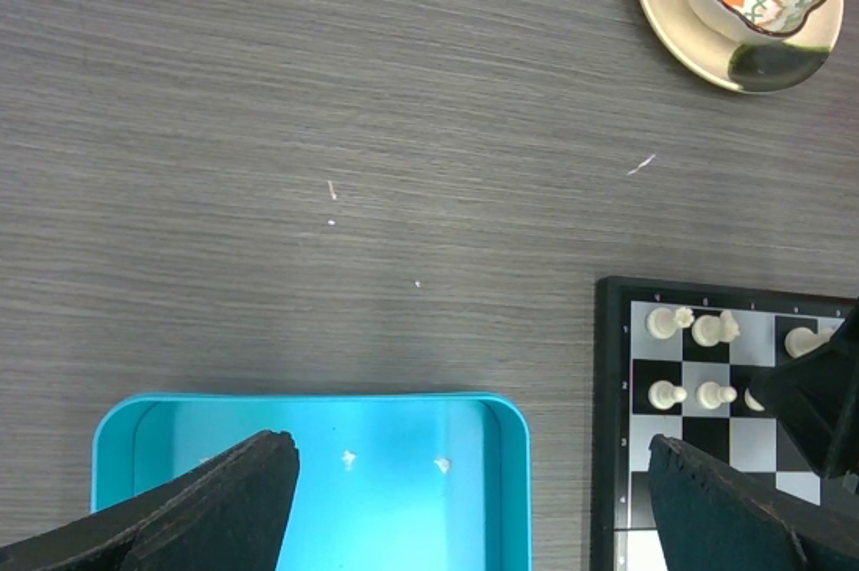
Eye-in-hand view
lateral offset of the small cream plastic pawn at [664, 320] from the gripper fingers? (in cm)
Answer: 10.7 centimeters to the right
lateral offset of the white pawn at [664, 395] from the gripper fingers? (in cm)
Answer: 10.5 centimeters to the right
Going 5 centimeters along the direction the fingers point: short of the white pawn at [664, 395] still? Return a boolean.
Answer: true
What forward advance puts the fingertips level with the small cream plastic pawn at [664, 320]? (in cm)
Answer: roughly 16.3 centimeters
